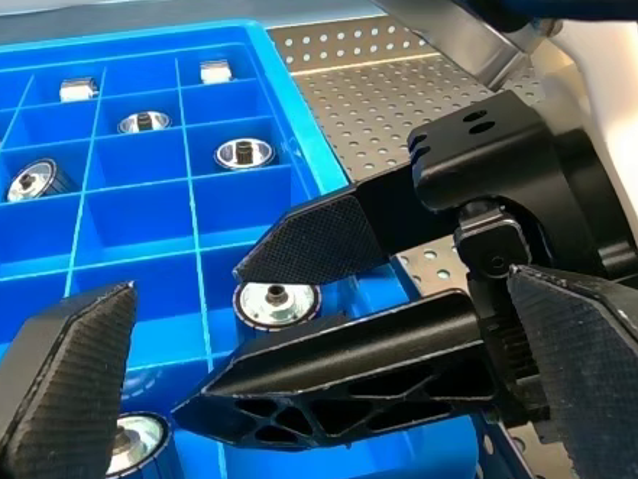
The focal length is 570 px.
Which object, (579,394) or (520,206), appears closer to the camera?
(579,394)

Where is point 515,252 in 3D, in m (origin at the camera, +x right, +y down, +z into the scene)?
(0.039, 0.003, 0.117)

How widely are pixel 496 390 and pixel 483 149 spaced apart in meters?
0.05

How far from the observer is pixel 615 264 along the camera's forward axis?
0.375 feet

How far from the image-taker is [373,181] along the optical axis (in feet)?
0.56

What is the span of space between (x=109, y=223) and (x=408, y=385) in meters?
0.20

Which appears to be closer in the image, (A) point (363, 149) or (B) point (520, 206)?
(B) point (520, 206)

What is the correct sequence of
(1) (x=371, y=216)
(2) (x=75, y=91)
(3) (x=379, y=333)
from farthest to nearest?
(2) (x=75, y=91) → (1) (x=371, y=216) → (3) (x=379, y=333)

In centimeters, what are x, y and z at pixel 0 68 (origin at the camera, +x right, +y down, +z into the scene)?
(-21.8, -11.8, 37.1)

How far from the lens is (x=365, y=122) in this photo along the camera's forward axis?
1.336 ft

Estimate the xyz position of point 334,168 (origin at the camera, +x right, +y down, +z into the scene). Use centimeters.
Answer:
(0.7, -3.0, 24.1)

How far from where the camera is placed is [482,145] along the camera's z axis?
0.402 feet

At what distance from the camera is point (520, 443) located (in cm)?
19.3

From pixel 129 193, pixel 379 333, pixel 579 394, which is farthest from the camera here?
pixel 129 193

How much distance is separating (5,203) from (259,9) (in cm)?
41.8

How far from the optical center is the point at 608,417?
0.263ft

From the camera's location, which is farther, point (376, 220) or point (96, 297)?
point (376, 220)

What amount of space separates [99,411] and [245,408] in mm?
46

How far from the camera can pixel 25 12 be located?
2.007 ft

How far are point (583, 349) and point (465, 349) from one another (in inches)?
1.14

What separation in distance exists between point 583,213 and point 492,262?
1.9cm

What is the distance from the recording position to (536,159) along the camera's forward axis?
118 mm

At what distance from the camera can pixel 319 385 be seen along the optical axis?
116mm
